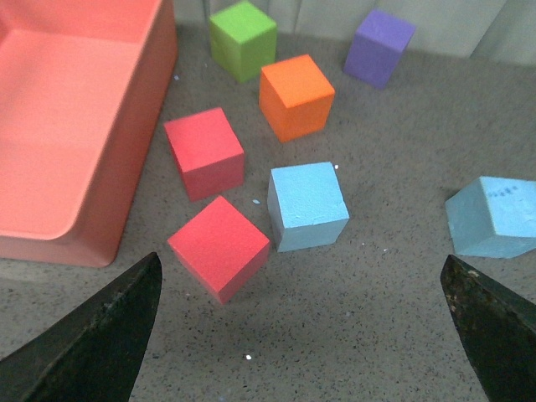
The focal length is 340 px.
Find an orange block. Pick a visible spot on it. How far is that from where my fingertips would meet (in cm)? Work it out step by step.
Where the fingertips would meet: at (301, 266), depth ≈ 10.2 cm
Orange block: at (296, 95), depth ≈ 34.8 cm
Forward = object depth − fingertip depth = 34.8 − 10.2 = 24.6 cm
Right of the fingertips ≈ 2.0 cm
Down from the fingertips ≈ -13.3 cm
Straight-line distance = √(forward² + right² + down²) = √(24.6² + 2.0² + (-13.3)²) = 28.0 cm
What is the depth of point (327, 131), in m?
0.407
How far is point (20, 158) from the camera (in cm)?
35.5
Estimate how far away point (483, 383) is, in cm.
8.5
